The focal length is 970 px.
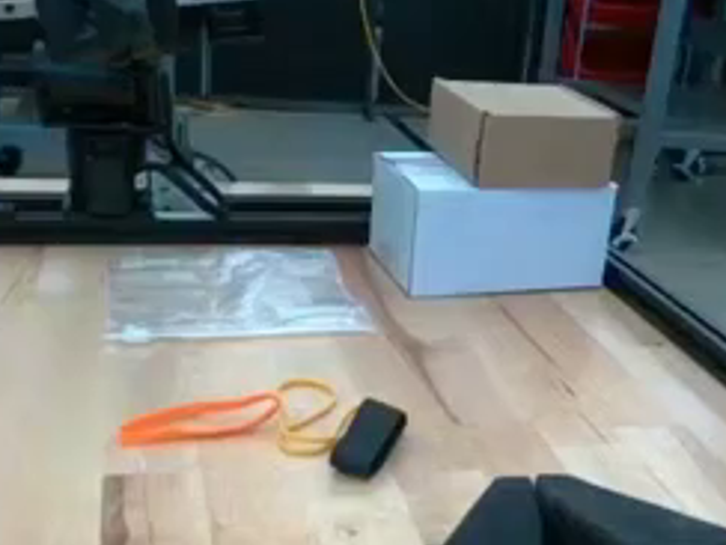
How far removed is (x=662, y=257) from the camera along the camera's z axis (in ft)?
10.895

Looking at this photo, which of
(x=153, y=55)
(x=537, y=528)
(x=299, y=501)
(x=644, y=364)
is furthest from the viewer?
(x=644, y=364)

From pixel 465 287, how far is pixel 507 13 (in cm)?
406.4

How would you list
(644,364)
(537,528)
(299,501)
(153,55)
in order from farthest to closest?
(644,364) > (153,55) > (299,501) > (537,528)

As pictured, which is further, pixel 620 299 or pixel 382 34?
pixel 382 34

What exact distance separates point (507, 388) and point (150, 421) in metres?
0.200

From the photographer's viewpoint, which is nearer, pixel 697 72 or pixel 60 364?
pixel 60 364

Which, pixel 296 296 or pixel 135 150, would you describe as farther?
pixel 135 150

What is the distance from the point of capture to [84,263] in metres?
0.693

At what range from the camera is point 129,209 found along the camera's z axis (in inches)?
29.33

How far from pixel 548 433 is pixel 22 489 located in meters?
0.259

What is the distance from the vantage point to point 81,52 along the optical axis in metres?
0.545

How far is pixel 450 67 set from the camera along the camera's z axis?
15.112 ft

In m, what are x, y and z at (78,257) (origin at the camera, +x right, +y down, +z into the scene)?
(-0.200, -0.009, 0.704)

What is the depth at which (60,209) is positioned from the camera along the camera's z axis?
2.527 ft

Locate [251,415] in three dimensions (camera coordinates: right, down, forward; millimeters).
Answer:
(-57, 74, 500)

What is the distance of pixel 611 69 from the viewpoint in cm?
476.5

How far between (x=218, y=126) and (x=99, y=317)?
376.2 cm

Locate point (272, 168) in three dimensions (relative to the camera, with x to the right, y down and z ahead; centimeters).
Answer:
(-33.4, -38.5, 371.9)

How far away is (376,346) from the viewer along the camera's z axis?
59.3 cm

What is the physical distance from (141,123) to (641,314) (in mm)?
385

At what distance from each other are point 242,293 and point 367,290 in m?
0.086

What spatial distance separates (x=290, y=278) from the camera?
69.5 cm
